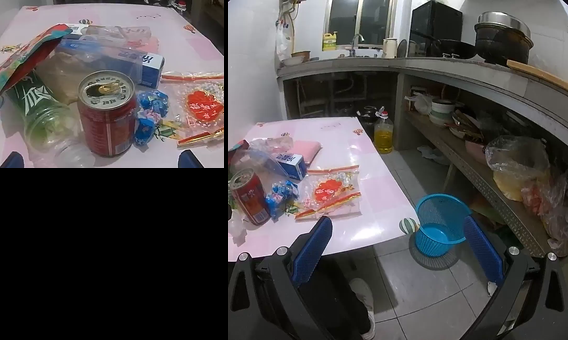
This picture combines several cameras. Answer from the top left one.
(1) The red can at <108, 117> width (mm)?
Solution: about 53 millimeters
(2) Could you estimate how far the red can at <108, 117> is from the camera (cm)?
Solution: about 17.5 centimeters
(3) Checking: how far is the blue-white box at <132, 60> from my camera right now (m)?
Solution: about 0.283 meters
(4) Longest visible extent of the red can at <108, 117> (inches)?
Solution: about 3.8 inches
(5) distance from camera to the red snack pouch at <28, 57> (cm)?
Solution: about 21.4 centimeters
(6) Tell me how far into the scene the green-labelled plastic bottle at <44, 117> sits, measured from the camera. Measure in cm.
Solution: about 20.2 centimeters
